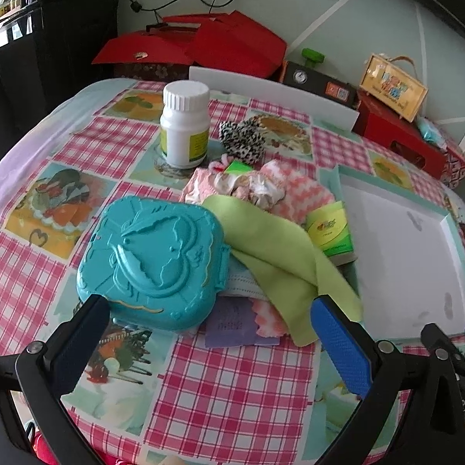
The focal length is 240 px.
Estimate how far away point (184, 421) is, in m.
0.136
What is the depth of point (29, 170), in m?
0.258
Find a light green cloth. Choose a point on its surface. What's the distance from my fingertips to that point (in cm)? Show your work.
Where the fingertips would meet: at (208, 290), depth ≈ 13.1 cm
Light green cloth: at (272, 249), depth ≈ 17.1 cm
Ahead = object depth - fingertip depth = 17.1 - 13.1 = 4.0 cm
Right of the fingertips ≈ 4.7 cm
Down from the fingertips ≈ -1.9 cm
Distance = √(ahead² + right² + down²) = √(4.0² + 4.7² + (-1.9)²) = 6.5 cm
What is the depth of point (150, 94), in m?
0.399
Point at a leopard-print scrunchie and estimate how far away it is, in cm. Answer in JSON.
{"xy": [243, 142], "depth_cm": 29.5}
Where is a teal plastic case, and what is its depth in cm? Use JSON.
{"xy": [152, 257], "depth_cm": 12.4}
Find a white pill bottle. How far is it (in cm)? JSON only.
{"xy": [185, 124], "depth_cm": 23.5}
